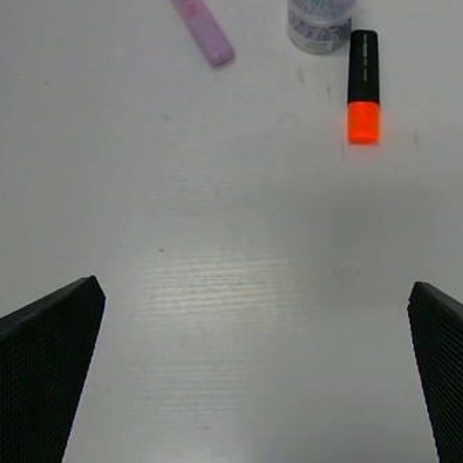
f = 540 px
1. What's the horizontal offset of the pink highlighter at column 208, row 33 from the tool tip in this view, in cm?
left: 5.6
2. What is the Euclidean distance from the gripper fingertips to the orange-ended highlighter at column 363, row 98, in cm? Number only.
33.8
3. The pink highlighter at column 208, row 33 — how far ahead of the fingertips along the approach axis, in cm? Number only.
34.4
